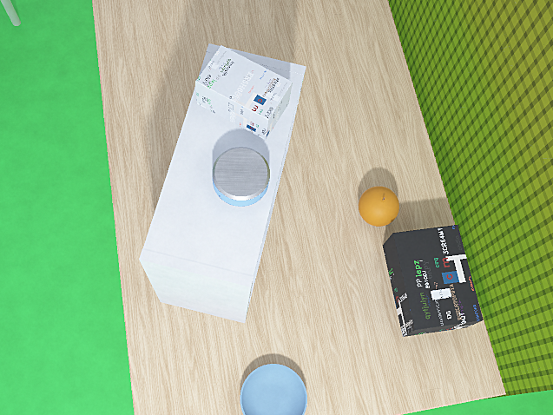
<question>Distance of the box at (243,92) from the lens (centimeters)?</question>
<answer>91.8</answer>
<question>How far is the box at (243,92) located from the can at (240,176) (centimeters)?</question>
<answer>12.5</answer>
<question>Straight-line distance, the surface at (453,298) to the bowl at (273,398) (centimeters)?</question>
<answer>37.1</answer>
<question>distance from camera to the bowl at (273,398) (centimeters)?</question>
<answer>113.5</answer>
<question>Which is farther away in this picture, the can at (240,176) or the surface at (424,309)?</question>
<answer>surface at (424,309)</answer>
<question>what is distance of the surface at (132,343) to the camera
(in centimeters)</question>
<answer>115.3</answer>
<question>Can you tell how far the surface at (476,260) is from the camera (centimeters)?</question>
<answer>153.5</answer>
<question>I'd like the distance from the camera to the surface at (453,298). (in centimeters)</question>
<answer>114.0</answer>
